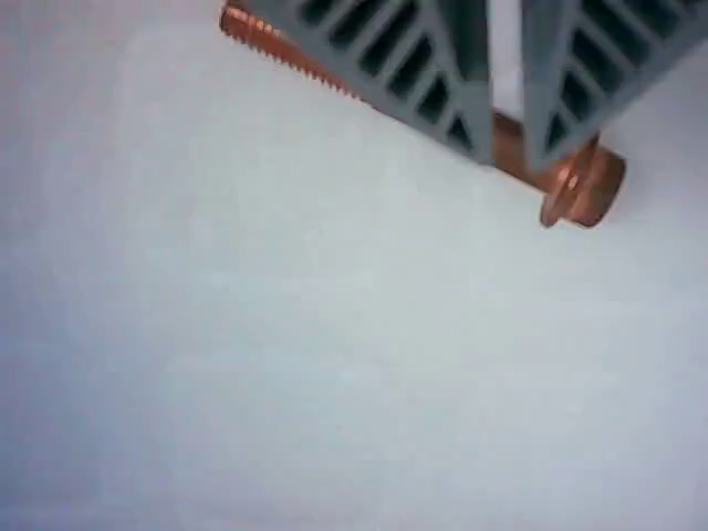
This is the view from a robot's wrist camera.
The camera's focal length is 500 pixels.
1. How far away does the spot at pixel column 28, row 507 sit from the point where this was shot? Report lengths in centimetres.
17.5 centimetres.
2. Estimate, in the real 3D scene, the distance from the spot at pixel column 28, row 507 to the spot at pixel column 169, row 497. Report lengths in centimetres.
5.0 centimetres.
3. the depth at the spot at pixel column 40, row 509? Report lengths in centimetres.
17.5 centimetres.
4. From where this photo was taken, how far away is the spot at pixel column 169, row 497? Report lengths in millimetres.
176 millimetres.
